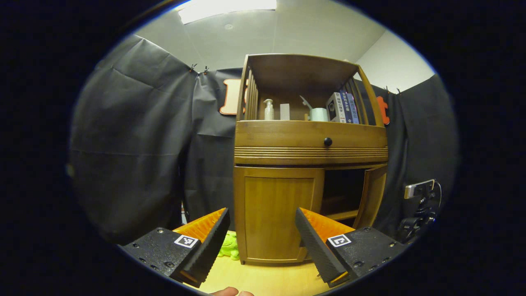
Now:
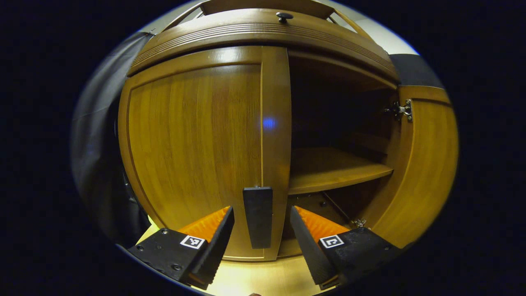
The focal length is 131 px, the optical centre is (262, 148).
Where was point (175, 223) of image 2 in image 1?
[255, 245]
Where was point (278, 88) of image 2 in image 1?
[319, 188]
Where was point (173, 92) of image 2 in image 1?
[277, 187]
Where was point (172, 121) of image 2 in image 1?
[277, 199]
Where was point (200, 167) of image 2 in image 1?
[286, 215]
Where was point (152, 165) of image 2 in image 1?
[259, 215]
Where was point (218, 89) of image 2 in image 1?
[298, 189]
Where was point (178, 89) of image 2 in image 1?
[279, 186]
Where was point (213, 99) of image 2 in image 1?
[296, 192]
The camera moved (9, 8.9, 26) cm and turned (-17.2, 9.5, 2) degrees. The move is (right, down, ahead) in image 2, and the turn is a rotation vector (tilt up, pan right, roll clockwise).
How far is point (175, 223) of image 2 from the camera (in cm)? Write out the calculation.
In image 1: (255, 245)
Lens distortion: too large to triangulate
Depth: about 17.0 cm
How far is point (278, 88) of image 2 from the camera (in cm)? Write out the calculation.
In image 1: (319, 188)
Lens distortion: too large to triangulate
Depth: about 12.4 cm
